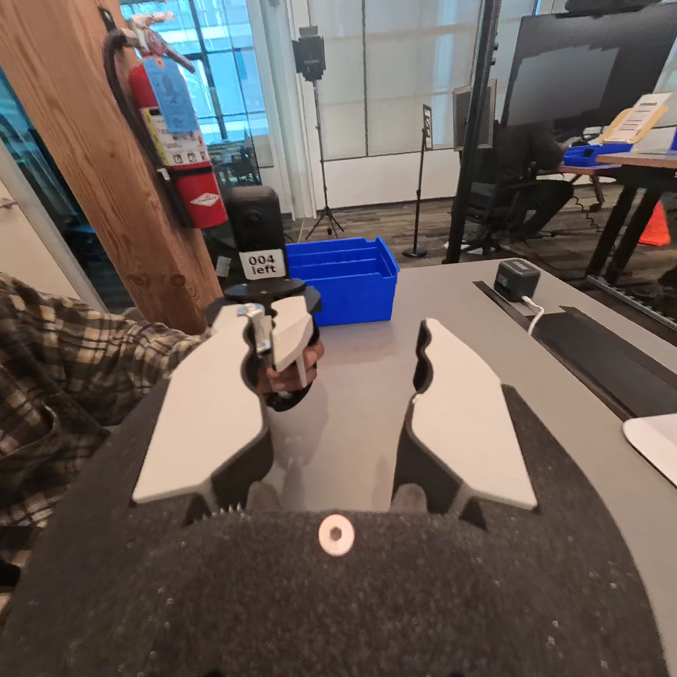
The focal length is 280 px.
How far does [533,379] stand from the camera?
392 mm

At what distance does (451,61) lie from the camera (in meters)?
3.987

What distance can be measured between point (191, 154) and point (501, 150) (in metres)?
2.135

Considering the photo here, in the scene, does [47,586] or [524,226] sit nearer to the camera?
[47,586]

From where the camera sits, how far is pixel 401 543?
48 millimetres

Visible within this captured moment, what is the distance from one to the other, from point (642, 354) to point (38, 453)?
0.763m

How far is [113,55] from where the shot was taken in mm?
512

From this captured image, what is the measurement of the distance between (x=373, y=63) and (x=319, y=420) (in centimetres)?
530.2

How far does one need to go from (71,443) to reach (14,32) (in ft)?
2.281

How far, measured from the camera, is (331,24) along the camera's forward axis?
3673mm

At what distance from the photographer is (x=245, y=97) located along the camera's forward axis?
3898 mm

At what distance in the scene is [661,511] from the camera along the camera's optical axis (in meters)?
0.252

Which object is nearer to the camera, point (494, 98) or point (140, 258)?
point (140, 258)

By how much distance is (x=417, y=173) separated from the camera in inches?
182.93

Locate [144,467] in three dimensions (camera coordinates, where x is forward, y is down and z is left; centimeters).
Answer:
(6.3, 2.9, 4.3)

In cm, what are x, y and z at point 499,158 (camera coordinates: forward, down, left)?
(195.6, -123.7, -110.8)

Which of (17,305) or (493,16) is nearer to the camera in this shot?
(17,305)

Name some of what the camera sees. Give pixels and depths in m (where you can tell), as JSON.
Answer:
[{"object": "fire extinguisher", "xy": [183, 146], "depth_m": 0.613}, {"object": "blue bin", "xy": [344, 285], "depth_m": 0.485}, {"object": "white cable", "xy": [540, 309]}, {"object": "bolt", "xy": [262, 337]}]
